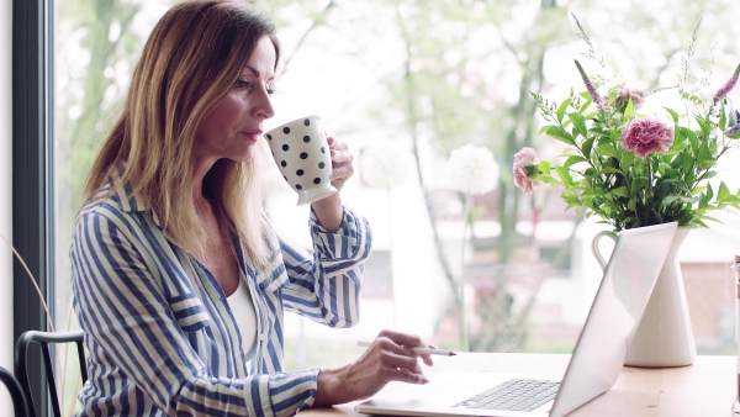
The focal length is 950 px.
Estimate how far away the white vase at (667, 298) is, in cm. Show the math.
Endpoints: (677, 227), (676, 366)
True span ≈ 22.3 cm
Span in pixels = √((677 - 676)² + (366 - 227)²) = 139 px
Distance from the camera = focal length · true span / span in pixels = 950 · 22.3 / 139 = 152.4 cm
